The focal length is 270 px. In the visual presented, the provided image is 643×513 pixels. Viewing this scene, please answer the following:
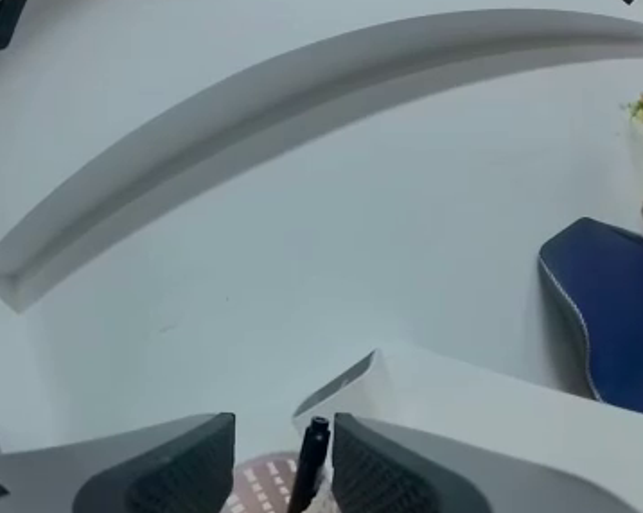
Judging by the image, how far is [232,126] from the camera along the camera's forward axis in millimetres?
725

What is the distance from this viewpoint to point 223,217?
66.7 cm

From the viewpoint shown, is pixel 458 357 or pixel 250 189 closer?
pixel 458 357

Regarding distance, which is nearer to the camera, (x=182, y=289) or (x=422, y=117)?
(x=182, y=289)

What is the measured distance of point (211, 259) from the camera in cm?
64.3

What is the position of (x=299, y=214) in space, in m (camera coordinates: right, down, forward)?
(-0.055, -0.106, 0.671)

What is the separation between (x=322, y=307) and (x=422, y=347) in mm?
256

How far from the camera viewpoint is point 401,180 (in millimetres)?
697

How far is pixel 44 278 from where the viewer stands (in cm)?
62.5

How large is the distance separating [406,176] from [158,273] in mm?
699

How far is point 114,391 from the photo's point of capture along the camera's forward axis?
0.559m

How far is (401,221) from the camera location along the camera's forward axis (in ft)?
2.204

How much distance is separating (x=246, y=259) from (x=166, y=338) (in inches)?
11.58

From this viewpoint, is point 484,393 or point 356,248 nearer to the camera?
point 484,393

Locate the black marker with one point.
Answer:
(311, 474)

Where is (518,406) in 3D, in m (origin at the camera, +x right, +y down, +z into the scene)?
(0.194, 0.138, 0.213)

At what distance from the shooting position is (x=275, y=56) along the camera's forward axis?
582 mm

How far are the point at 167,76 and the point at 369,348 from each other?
855mm
